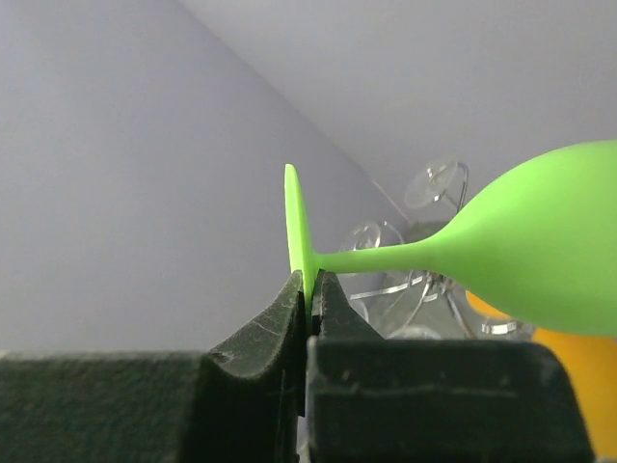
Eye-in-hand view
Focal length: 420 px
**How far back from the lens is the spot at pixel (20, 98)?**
Roughly 64.6 centimeters from the viewpoint.

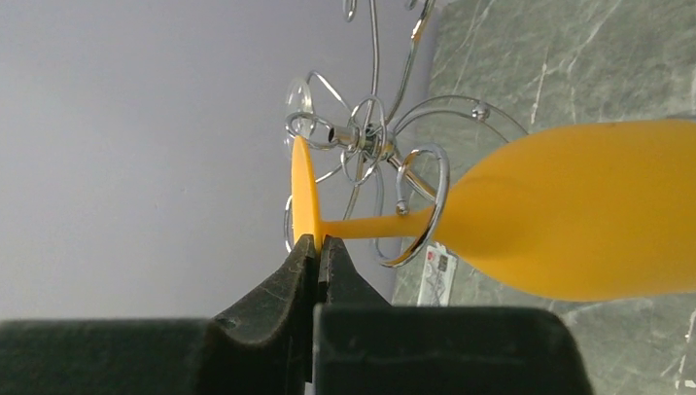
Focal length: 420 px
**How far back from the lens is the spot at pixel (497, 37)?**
Roughly 63.6 centimeters from the viewpoint.

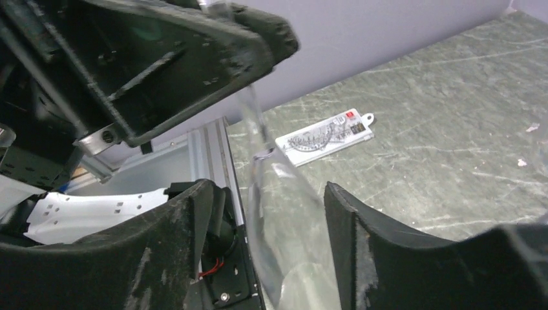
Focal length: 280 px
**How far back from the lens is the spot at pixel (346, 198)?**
Roughly 11.2 centimeters from the viewpoint.

